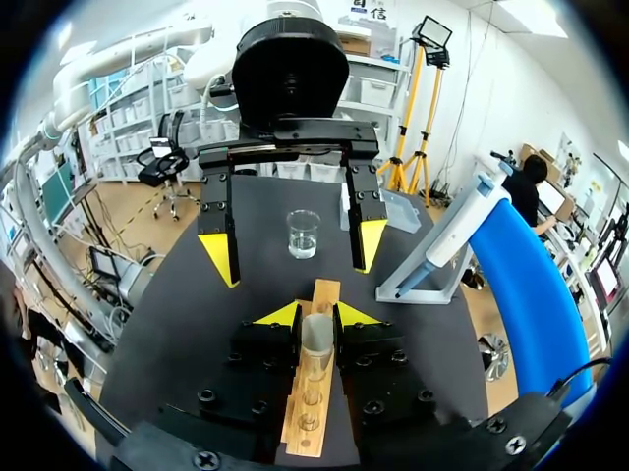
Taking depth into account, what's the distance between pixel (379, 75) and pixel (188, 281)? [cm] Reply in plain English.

approx 221.0 centimeters

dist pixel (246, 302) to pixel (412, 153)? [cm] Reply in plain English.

Estimated: 232.7 centimeters.

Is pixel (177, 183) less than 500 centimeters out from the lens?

Yes.

